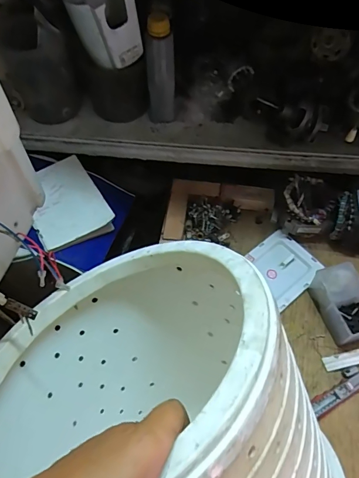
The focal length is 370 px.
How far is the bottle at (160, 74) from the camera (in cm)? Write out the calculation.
Opposite edges: (157, 11), (164, 122)
Physical span ≈ 23.3 cm
Span in the image = √((164 − 157)² + (122 − 11)²) = 111 px
Depth = focal length × physical span / span in the image = 370 × 23.3 / 111 = 77.7 cm
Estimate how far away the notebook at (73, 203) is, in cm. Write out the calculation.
Opposite edges: (39, 171), (85, 240)
Physical span ≈ 17.9 cm
Span in the image = √((85 − 39)² + (240 − 171)²) = 83 px
Depth = focal length × physical span / span in the image = 370 × 17.9 / 83 = 79.8 cm
